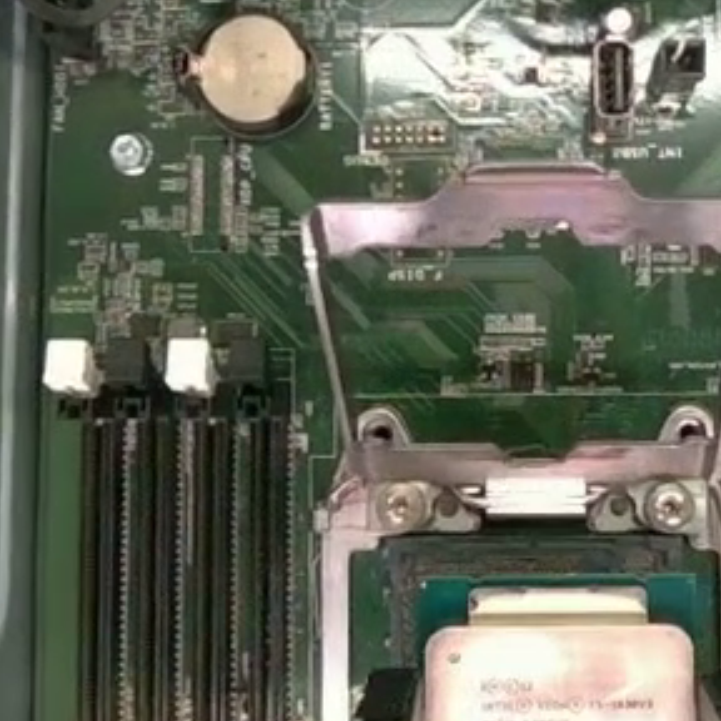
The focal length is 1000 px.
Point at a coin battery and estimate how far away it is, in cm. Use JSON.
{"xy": [249, 71], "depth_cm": 17.8}
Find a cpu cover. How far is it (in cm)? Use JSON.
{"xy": [531, 209], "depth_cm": 18.5}
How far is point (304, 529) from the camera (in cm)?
17.7
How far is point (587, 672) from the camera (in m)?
0.155
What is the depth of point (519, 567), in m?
0.163
